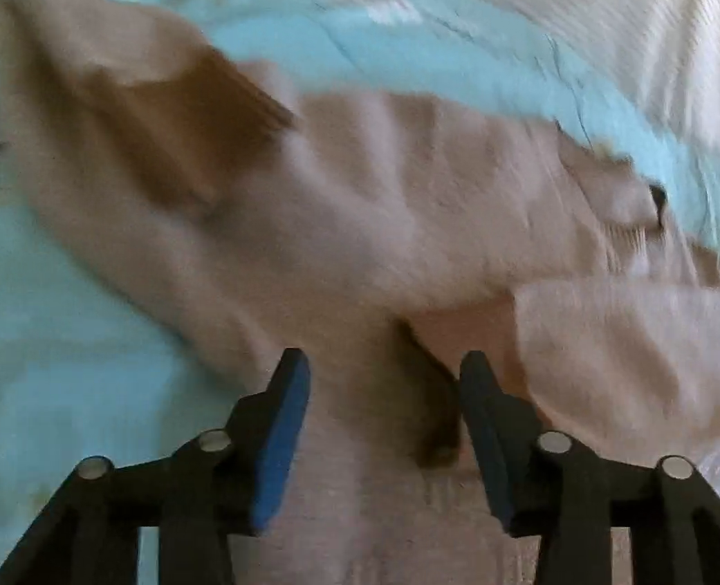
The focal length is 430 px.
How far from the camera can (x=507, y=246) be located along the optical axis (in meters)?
0.23

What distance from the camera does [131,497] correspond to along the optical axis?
2.72 inches

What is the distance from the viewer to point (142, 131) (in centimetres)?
13.9

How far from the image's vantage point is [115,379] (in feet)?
0.45

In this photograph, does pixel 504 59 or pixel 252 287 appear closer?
pixel 252 287

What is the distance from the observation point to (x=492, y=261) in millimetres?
219

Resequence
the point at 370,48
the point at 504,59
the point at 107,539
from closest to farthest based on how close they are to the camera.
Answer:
the point at 107,539 < the point at 370,48 < the point at 504,59

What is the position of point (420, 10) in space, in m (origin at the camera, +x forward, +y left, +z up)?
(0.294, -0.048, 0.233)

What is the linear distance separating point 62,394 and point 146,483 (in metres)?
0.08

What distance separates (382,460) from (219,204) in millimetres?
122

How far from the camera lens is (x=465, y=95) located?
27.4 centimetres

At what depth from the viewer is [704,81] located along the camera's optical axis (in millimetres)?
354

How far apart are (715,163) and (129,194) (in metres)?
0.66

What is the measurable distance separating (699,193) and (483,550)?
18.71 inches

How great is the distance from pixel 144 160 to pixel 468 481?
0.18 m

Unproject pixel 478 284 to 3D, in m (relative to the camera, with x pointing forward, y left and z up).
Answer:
(0.210, -0.060, 0.003)

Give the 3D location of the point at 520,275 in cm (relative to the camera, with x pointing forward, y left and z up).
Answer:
(22.3, -8.8, 0.8)

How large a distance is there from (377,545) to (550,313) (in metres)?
0.15

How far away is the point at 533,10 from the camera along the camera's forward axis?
13.50 inches

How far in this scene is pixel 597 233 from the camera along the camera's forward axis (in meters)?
0.26

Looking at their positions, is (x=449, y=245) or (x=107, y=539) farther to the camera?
(x=449, y=245)

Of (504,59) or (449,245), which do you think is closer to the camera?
(449,245)

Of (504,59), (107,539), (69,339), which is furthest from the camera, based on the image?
(504,59)
